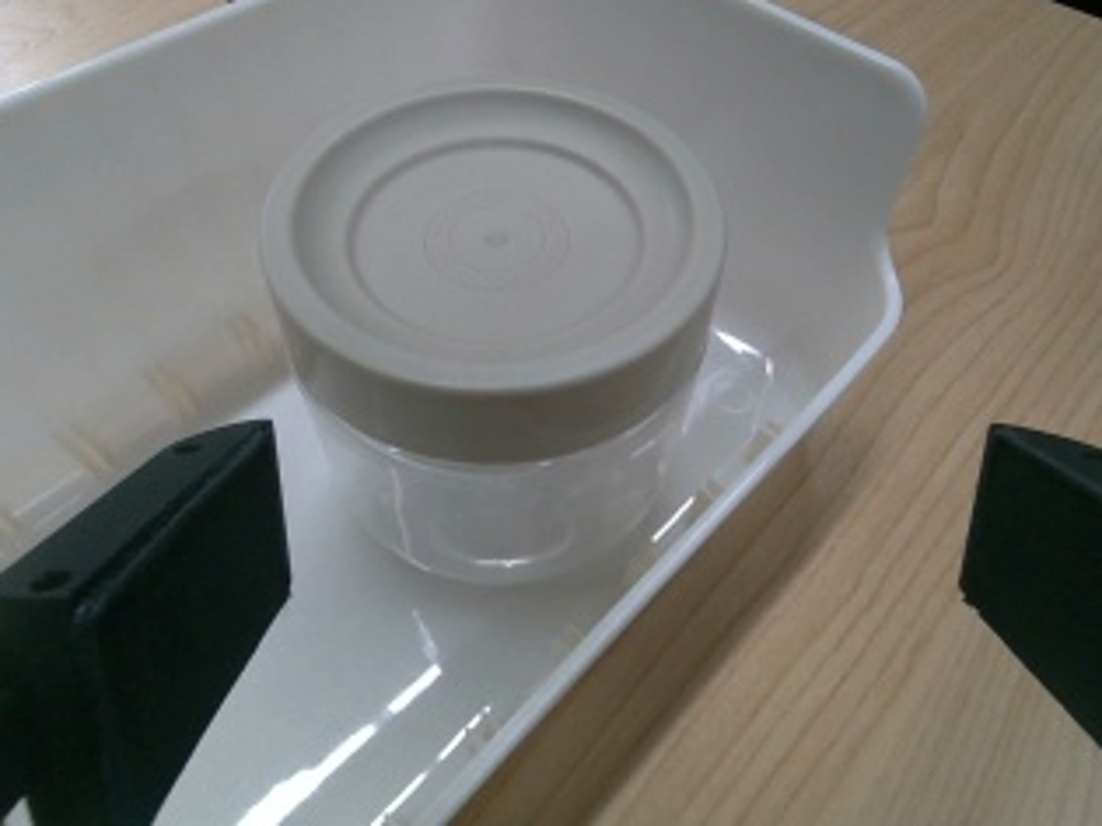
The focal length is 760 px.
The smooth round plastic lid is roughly 7.2 cm across.
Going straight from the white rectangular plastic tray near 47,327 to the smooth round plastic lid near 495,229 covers 11.0 cm.
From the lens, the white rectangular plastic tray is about 16.8 cm away.
